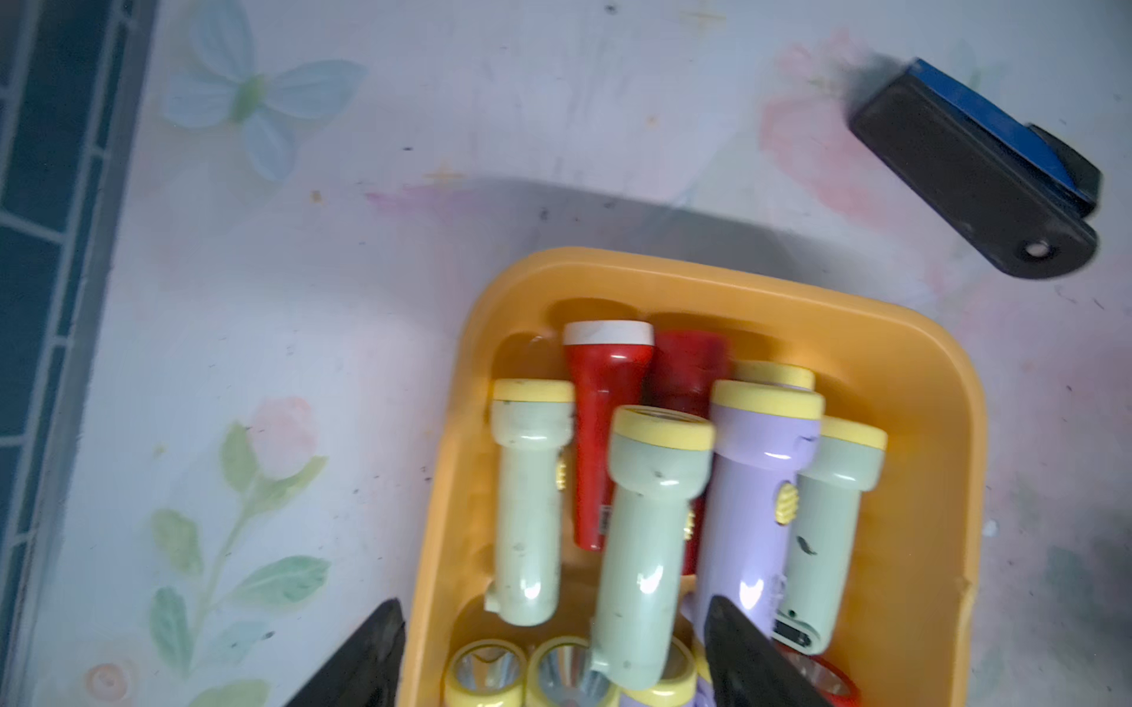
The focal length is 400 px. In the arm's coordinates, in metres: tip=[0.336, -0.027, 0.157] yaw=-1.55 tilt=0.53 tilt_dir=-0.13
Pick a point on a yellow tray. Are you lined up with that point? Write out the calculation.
Yellow tray: pixel (898, 379)
Spot straight below the gripper: (536, 498)
Offset right in the image ≈ 0.193 m
Offset up in the image ≈ 0.055 m
Image right, in the arm's axes = (cos(yaw), sin(yaw)) = (cos(-1.55), sin(-1.55)) = (0.021, -1.000)
Image up, in the arm's axes = (-sin(yaw), cos(yaw)) = (1.000, 0.021)
Move = offset right * image right + offset up * image up = 0.193 * (0.021, -1.000) + 0.055 * (1.000, 0.021) = (0.059, -0.192) m
New position = tip + move = (0.336, -0.027) + (0.059, -0.192) = (0.395, -0.219) m
Length of the move = sqrt(0.059^2 + (-0.192)^2) = 0.201 m
Lined up (within 0.02 m)? 0.201 >= 0.02, so no
